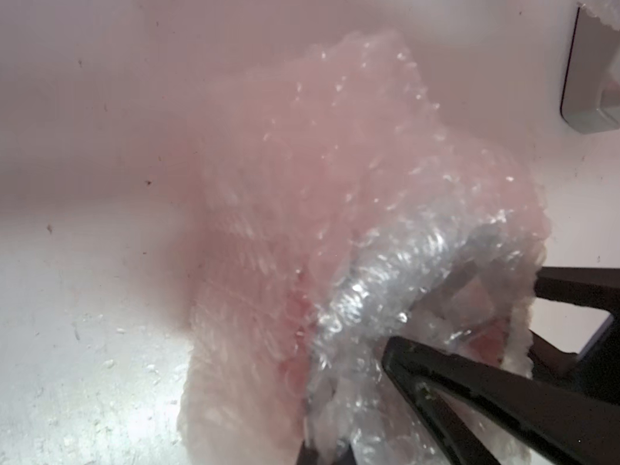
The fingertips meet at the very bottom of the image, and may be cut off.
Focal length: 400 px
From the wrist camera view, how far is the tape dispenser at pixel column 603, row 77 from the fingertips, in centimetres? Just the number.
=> 31.4
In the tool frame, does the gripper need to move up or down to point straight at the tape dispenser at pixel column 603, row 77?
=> up
